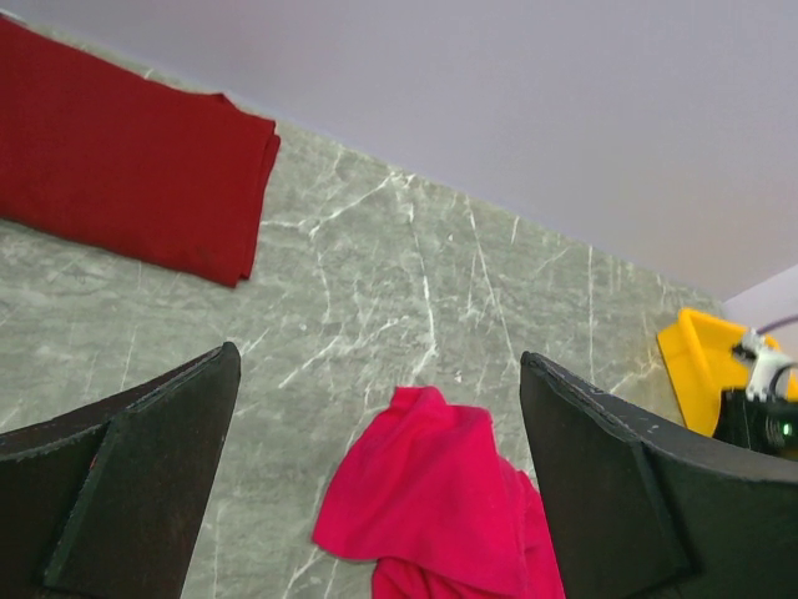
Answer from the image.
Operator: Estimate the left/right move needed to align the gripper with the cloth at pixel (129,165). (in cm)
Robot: 24.0 left
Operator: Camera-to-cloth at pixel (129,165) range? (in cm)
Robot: 43.7
